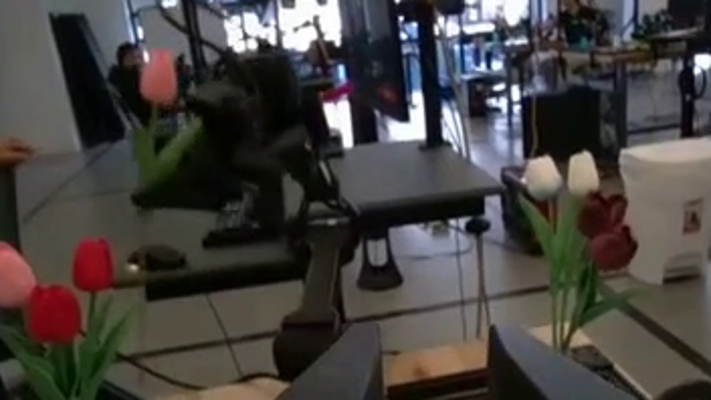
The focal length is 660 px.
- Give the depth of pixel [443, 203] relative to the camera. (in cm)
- 127.7 centimetres
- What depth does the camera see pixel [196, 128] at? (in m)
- 0.638 metres
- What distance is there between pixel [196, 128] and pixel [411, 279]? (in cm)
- 283.9 centimetres
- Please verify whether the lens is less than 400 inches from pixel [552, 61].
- yes
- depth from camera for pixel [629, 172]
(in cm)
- 300.4 centimetres
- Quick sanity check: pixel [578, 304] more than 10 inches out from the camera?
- yes
